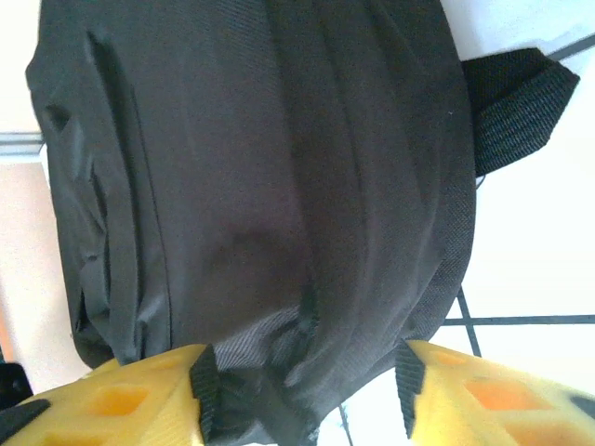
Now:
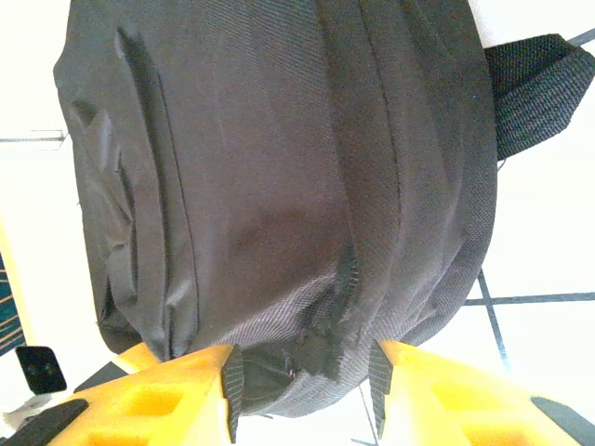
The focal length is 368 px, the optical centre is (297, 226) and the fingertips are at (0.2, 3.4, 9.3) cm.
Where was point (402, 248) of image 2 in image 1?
[370, 281]
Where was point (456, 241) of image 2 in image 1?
[433, 261]
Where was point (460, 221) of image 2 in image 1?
[437, 241]
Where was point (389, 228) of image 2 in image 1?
[354, 262]
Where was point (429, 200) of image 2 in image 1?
[401, 224]
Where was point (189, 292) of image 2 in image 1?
[161, 308]
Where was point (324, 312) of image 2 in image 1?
[289, 347]
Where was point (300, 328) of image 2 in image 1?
[266, 360]
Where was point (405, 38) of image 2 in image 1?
[376, 50]
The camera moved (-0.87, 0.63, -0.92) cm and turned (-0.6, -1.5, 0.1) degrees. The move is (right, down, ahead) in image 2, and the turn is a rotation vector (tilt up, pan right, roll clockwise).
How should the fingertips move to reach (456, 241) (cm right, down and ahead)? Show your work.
Same point in image 1: (433, 261)
Lens distortion: small
Without the rotation = (433, 261) rotated by (0.6, 1.5, -0.1) degrees = (444, 257)
Shift in y = 257 - 241 = 16 px
Pixels from centre = 257 - 226 = 31 px
Depth = (focal length · move down - pixels from centre · move ahead) / shift = (368 · 0.63 - 31 · (-0.92)) / 16 = (231.84 - (-28.52)) / 16 = 260.36 / 16 = 16.3 cm
Right of the camera = (x - centre x) · depth / focal length = (456 - 297) · 16.3 / 368 = 7.0 cm
Down from the camera = (y - centre y) · depth / focal length = (241 - 226) · 16.3 / 368 = 0.7 cm
Offset = (right, down, depth) - fingertips = (7.0, 0.7, 16.3) - (0.2, 3.4, 9.3) = (6.8, -2.7, 7.0) cm
Between the fingers? no
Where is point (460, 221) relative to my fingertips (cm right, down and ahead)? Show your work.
Same point in image 1: (437, 241)
Lens distortion: small
Without the rotation = (437, 241) rotated by (0.6, 1.5, -0.1) degrees = (448, 237)
Shift in y = 237 - 221 = 16 px
Pixels from centre = 237 - 226 = 11 px
Depth = (focal length · move down - pixels from centre · move ahead) / shift = (368 · 0.63 - 11 · (-0.92)) / 16 = (231.84 - (-10.12)) / 16 = 241.96 / 16 = 15.1 cm
Right of the camera = (x - centre x) · depth / focal length = (460 - 297) · 15.1 / 368 = 6.7 cm
Down from the camera = (y - centre y) · depth / focal length = (221 - 226) · 15.1 / 368 = -0.2 cm
Offset = (right, down, depth) - fingertips = (6.7, -0.2, 15.1) - (0.2, 3.4, 9.3) = (6.5, -3.6, 5.8) cm
Between the fingers? no
